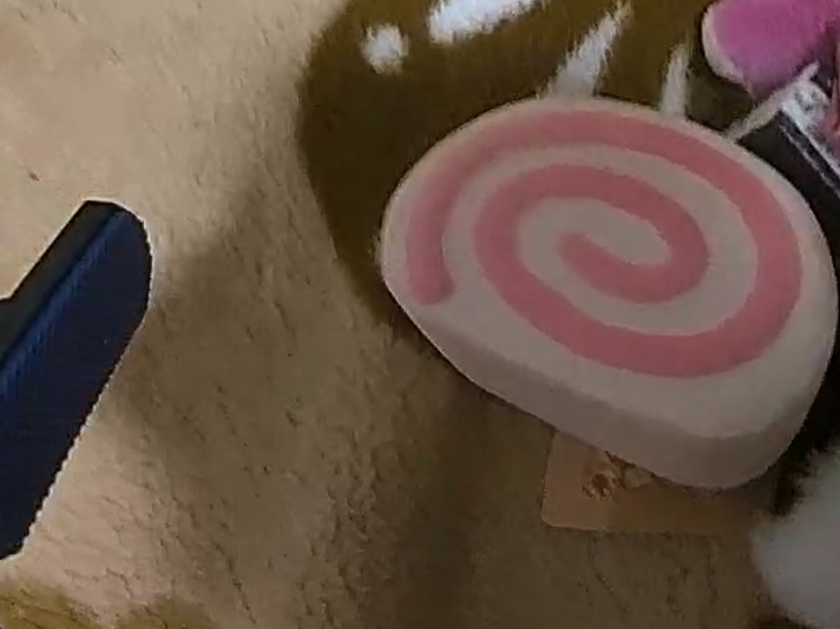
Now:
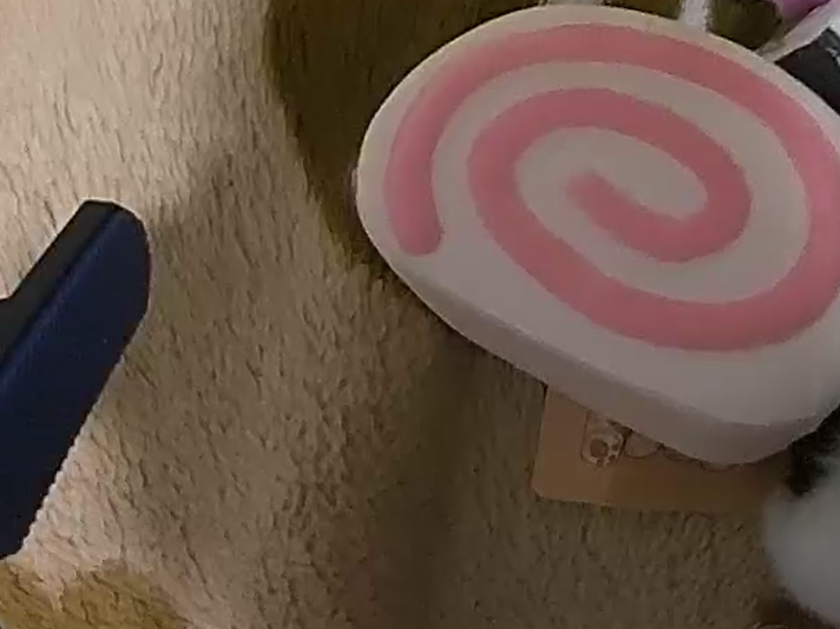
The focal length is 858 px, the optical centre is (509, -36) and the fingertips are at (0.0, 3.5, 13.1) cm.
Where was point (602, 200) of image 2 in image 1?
[587, 257]
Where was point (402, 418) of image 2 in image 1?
[422, 454]
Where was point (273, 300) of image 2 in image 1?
[308, 357]
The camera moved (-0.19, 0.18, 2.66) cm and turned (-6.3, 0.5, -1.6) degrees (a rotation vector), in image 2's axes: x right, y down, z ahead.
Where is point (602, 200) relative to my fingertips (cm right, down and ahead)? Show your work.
Same point in image 1: (587, 257)
Lens distortion: too large to triangulate
Estimated depth ≈ 11.1 cm
Right of the camera = (x − centre x) × depth ÷ focal length = (602 − 509) × 11.1 ÷ 858 = 1.2 cm
Down from the camera = (y − centre y) × depth ÷ focal length = (200 − (-36)) × 11.1 ÷ 858 = 3.1 cm
Offset = (right, down, depth) − fingertips = (1.2, 3.1, 11.1) − (0.0, 3.5, 13.1) = (1.2, -0.4, -2.0) cm
Between the fingers? yes
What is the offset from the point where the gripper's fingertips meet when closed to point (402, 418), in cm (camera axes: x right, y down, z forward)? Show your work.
Same point in image 1: (422, 454)
Lens distortion: too large to triangulate
Estimated depth ≈ 14.1 cm
Right of the camera ≈ -2.0 cm
Down from the camera ≈ 8.4 cm
Offset = (right, down, depth) − fingertips = (-2.0, 8.4, 14.1) − (0.0, 3.5, 13.1) = (-2.0, 4.9, 1.0) cm
Between the fingers? no
